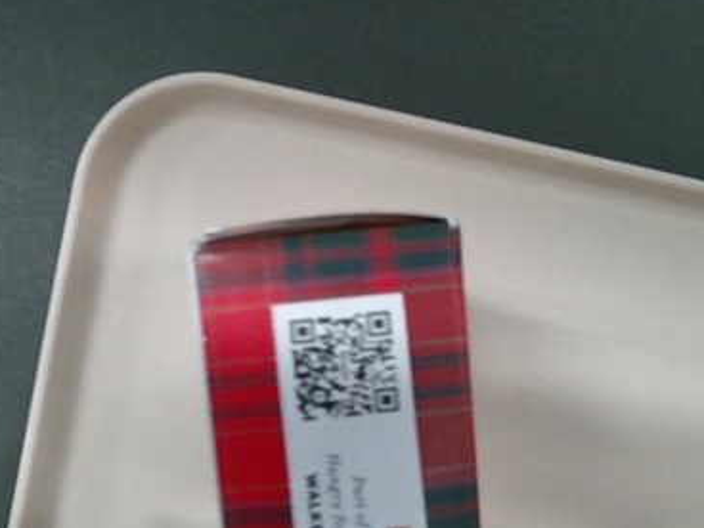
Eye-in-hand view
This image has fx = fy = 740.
Seen from the camera, the long dark-red plaid cookie box at (x=345, y=484) lies at a depth of four inches.
Seen from the camera, pixel (x=402, y=75) lies at a depth of nine inches.
Seen from the camera, pixel (x=136, y=374) lies at a depth of eight inches.
Seen from the camera, pixel (x=551, y=263) lies at a depth of nine inches.
Seen from the camera, pixel (x=349, y=31) lies at a depth of eight inches.
Seen from the camera, pixel (x=590, y=314) lies at a depth of nine inches.
The 3D distance between pixel (x=603, y=506) and the long dark-red plaid cookie box at (x=345, y=484) comes to five inches.
Measured in 3D, the distance from pixel (x=349, y=31) to pixel (x=590, y=314) is four inches.
